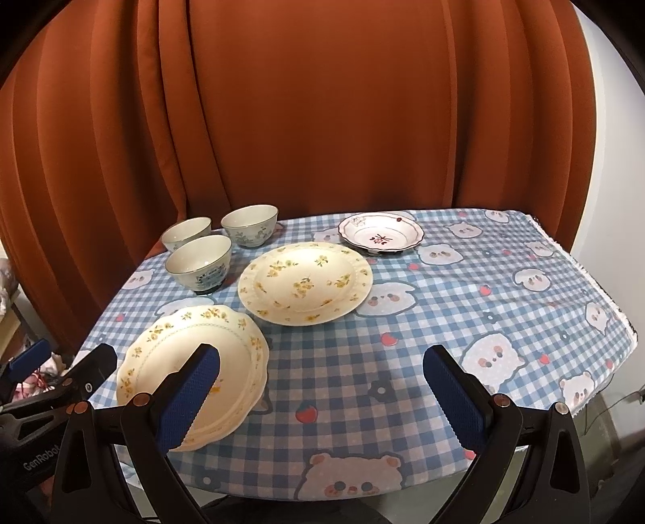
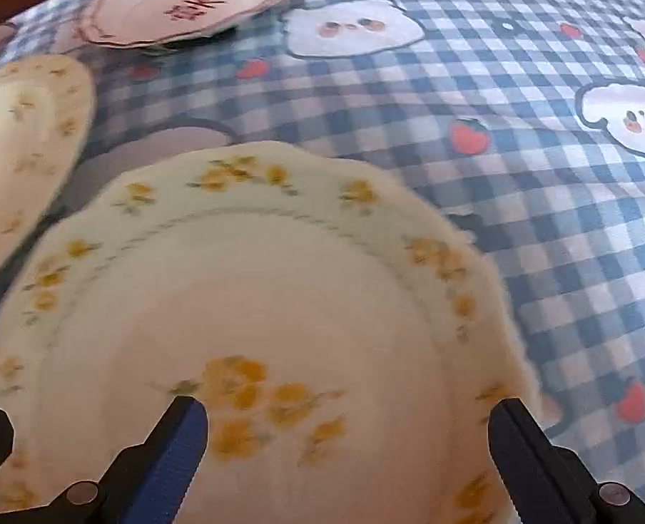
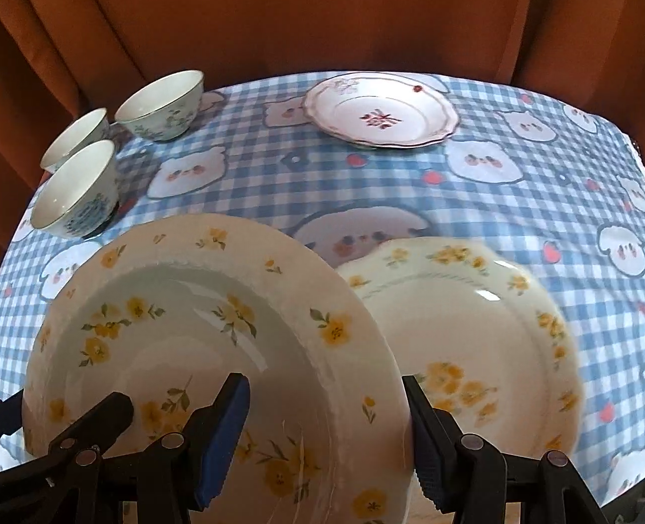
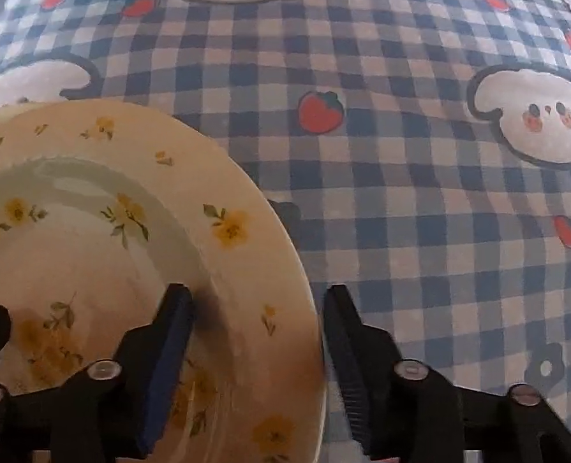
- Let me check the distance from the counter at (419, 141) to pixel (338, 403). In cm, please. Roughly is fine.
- 13 cm.
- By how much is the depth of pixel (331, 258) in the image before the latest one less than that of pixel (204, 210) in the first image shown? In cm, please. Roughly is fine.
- 34 cm.
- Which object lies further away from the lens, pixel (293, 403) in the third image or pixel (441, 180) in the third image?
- Pixel (441, 180) in the third image.
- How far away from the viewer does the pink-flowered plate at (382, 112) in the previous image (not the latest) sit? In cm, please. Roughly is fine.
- 35 cm.
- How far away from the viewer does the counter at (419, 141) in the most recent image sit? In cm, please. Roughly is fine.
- 19 cm.
